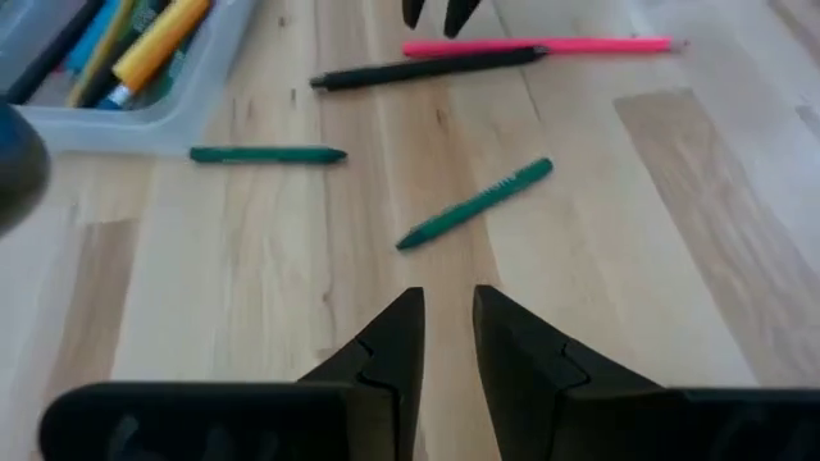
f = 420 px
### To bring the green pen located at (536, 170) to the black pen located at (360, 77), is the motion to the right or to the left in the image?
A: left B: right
A

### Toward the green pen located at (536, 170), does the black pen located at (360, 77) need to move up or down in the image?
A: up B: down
B

